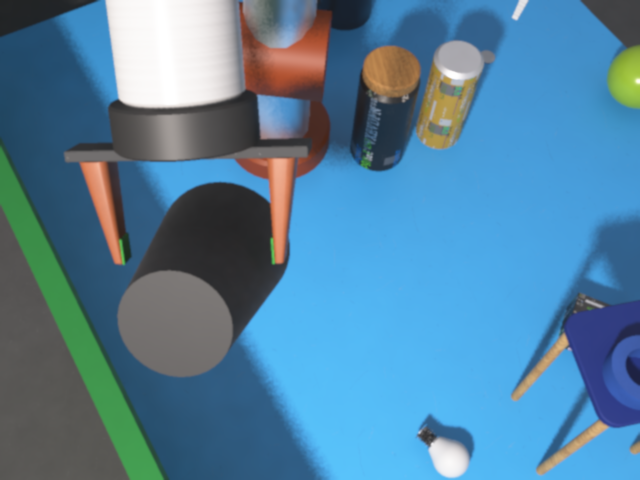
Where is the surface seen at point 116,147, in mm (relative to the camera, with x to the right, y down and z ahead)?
(-104, -47, 400)

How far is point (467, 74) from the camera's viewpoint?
0.814m

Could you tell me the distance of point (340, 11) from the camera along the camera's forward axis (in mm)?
984

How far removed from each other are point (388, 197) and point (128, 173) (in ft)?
0.976

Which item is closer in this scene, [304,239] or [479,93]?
[304,239]

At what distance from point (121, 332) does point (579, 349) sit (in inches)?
14.54

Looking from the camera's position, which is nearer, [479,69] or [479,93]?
[479,69]

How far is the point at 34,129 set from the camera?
3.010 ft

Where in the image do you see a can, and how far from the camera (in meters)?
(448, 93), 0.837 meters

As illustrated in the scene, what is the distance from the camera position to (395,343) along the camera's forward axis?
811 mm

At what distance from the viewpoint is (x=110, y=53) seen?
977 millimetres

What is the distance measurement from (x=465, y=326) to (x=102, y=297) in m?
0.381

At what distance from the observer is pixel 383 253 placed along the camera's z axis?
0.860m

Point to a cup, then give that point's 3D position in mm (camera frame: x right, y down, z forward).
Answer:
(200,279), at (-58, 19, 384)

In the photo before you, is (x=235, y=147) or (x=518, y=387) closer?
(x=235, y=147)

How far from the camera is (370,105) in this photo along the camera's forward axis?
809 mm

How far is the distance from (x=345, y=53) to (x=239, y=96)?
611 mm

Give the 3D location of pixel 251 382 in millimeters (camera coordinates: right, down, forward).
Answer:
(-68, 142, 784)

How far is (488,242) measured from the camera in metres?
0.873
